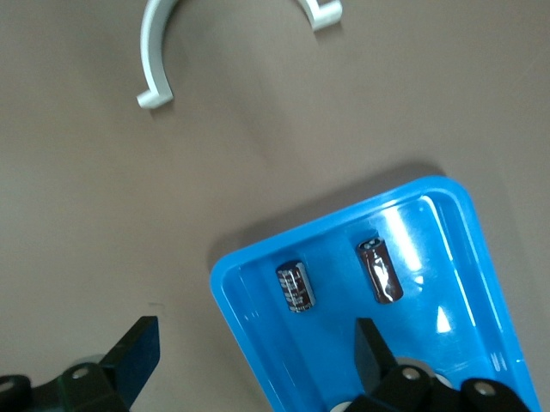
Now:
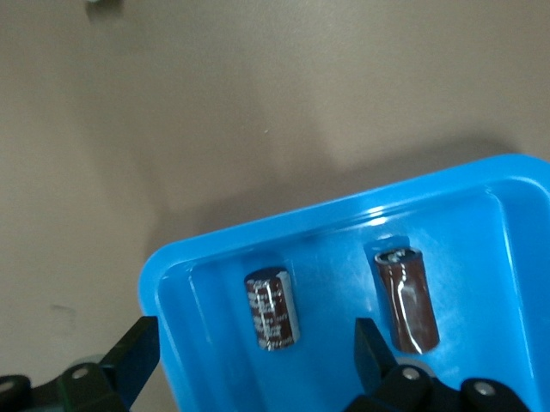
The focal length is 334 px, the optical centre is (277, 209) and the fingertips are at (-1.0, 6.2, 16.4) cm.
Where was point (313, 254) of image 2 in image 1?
[317, 248]
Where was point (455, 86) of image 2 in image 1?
[393, 131]
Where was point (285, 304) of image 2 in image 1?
[303, 283]
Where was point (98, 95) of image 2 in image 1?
[163, 165]
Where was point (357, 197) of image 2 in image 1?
[339, 213]
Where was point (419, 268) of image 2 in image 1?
[384, 250]
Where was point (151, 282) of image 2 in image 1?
[218, 281]
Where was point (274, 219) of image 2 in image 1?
[290, 232]
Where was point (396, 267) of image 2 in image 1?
[370, 252]
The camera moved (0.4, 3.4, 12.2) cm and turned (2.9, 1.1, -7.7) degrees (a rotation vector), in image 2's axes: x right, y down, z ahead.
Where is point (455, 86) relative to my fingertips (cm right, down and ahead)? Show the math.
Same point in image 1: (393, 131)
Lens distortion: small
Without the rotation = (393, 131) rotated by (-2.9, -1.1, 7.7) degrees = (393, 165)
Shift in y = 165 - 86 = 79 px
Pixels from centre = 165 - 209 = -44 px
Depth = (focal length * move down - pixels from centre * move ahead) / shift = (334 * 3.4 - (-44) * 12.2) / 79 = (1135.6 - (-536.8)) / 79 = 1672.4 / 79 = 21.2 cm
Right of the camera ~ 11.3 cm
Down from the camera ~ -8.0 cm
From the fingertips = (right, down, depth) - fingertips = (11.3, -8.0, 21.2) - (-1.0, 6.2, 16.4) = (12.3, -14.2, 4.8) cm
Between the fingers? no
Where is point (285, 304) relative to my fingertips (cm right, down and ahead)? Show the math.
Same point in image 1: (303, 283)
Lens distortion: small
Without the rotation = (303, 283) rotated by (-2.9, -1.1, 7.7) degrees = (285, 303)
Shift in y = 303 - 304 = -1 px, too small to triangulate
Depth by eye ~ 21.0 cm
Right of the camera = (x - centre x) * depth / focal length = (285 - 277) * 21.0 / 334 = 0.5 cm
Down from the camera = (y - centre y) * depth / focal length = (304 - 209) * 21.0 / 334 = 6.0 cm
From the fingertips = (right, down, depth) - fingertips = (0.5, 6.0, 21.0) - (-1.0, 6.2, 16.4) = (1.5, -0.2, 4.6) cm
Between the fingers? no
